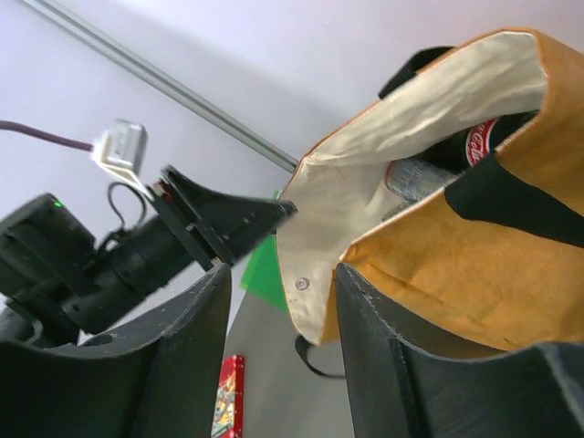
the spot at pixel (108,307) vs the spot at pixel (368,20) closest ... The spot at pixel (108,307)
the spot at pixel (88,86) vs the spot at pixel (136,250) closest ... The spot at pixel (136,250)
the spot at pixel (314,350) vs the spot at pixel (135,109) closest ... The spot at pixel (314,350)
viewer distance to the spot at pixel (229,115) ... 811 millimetres
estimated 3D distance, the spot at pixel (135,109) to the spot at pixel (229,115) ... 198 millimetres
